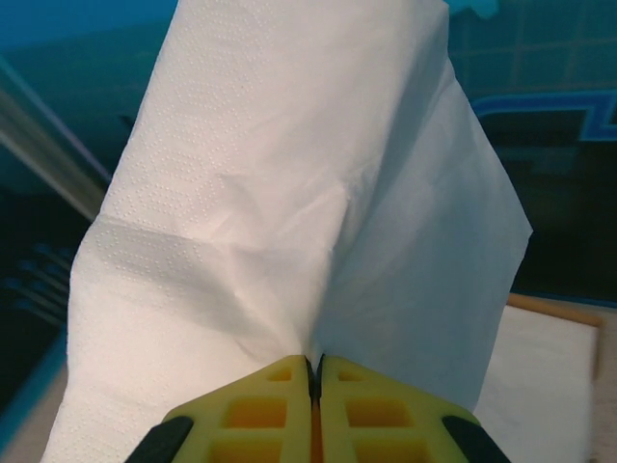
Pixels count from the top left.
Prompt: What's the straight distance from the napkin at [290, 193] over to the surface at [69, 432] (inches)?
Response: 3.7 in

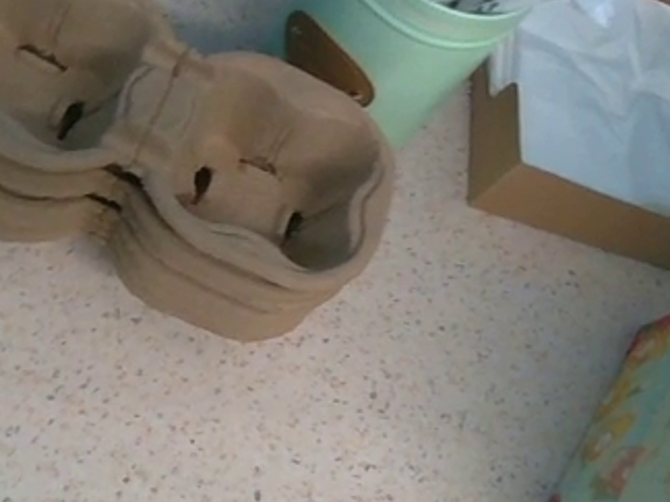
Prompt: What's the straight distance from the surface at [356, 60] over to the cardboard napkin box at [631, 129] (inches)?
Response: 9.3 in

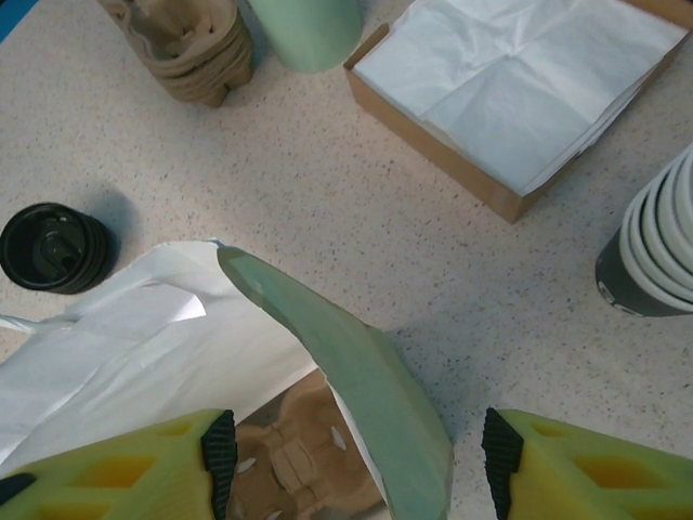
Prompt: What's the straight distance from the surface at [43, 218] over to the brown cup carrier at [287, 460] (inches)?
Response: 13.7 in

